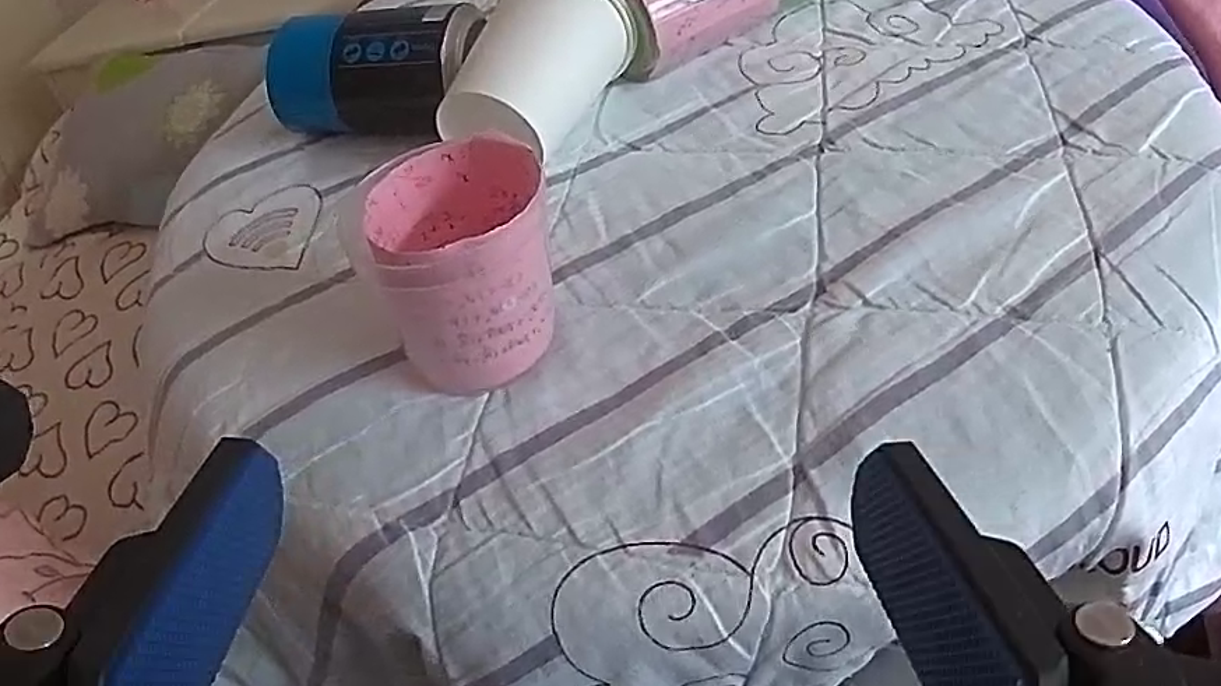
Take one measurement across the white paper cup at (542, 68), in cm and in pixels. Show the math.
Actual span ≈ 6.2 cm
Edge pixels: (480, 33), (598, 99)
Apparent span = √((598 - 480)² + (99 - 33)²) = 135 px
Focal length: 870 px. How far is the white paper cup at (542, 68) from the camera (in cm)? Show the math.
Depth = focal length × actual span / apparent span = 870 × 6.2 / 135 = 40.0 cm
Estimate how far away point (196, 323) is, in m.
0.36
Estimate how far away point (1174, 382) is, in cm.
23.4
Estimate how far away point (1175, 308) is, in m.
0.25
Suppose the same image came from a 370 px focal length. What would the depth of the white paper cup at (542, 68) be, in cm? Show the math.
Depth = focal length × actual span / apparent span = 370 × 6.2 / 135 = 17.0 cm
